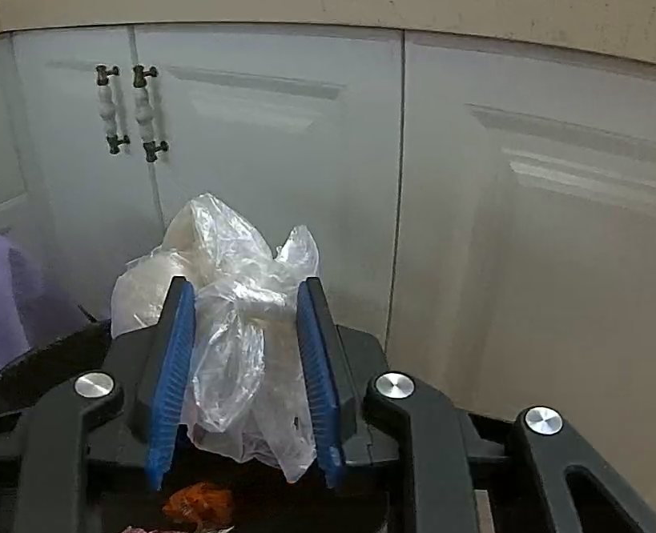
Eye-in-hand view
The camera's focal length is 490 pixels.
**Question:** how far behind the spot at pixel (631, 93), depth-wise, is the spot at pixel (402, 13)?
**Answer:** 4.4 cm

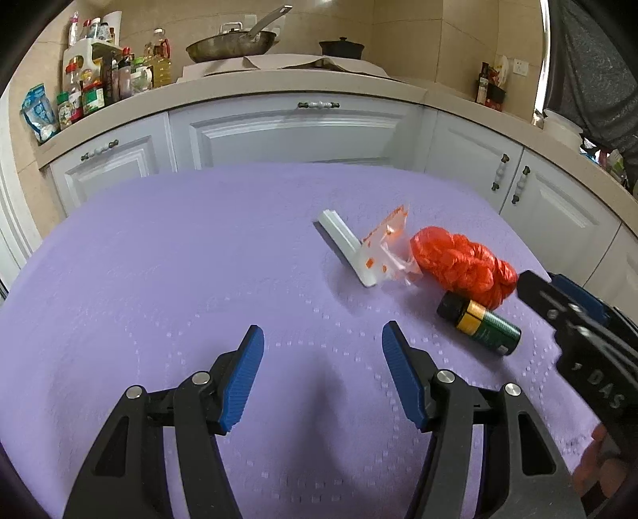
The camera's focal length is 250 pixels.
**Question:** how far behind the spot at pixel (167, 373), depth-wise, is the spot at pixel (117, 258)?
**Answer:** 6.9 cm

